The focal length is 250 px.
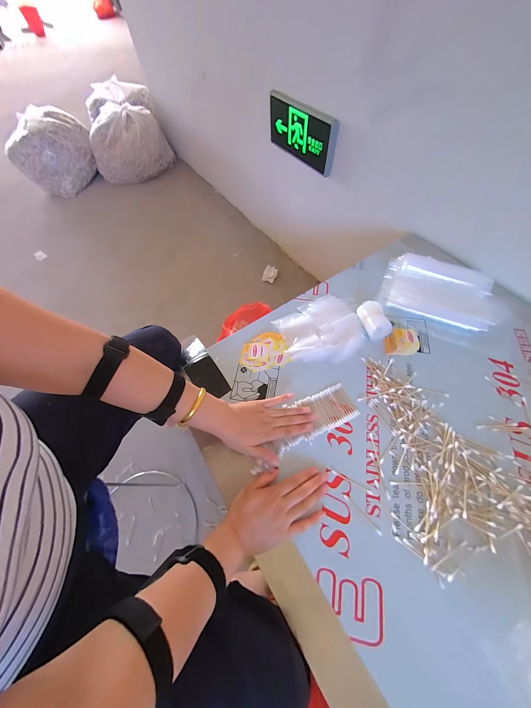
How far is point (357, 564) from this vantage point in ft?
1.213

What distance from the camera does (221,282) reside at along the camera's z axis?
2051 mm

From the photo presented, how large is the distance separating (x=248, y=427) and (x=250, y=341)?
20.2 centimetres

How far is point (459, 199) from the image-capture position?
3.327 feet

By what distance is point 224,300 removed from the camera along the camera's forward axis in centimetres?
201.4

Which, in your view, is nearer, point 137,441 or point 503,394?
point 503,394

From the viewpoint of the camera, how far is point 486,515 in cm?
38.3

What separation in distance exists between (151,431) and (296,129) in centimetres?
122.2

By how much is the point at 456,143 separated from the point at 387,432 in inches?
41.22

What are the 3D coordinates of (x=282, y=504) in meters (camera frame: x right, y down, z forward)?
(0.026, 0.237, 0.389)

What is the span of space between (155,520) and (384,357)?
0.848m

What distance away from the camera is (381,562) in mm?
368

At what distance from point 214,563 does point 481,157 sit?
142.9cm

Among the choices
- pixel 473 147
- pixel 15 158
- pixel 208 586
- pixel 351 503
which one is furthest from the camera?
pixel 15 158

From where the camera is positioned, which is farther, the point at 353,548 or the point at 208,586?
the point at 353,548

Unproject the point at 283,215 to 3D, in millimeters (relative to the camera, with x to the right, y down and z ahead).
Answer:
(102, -797, 1420)

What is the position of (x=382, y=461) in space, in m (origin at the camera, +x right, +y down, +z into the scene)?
(0.205, 0.189, 0.433)

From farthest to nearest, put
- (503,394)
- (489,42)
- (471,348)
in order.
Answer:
1. (489,42)
2. (471,348)
3. (503,394)

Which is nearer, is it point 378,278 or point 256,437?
point 256,437

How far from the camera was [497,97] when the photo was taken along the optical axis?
0.747 m

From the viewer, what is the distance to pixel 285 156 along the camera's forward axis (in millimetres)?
1003

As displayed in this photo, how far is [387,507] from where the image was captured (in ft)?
1.312

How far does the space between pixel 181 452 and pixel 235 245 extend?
1.388 meters
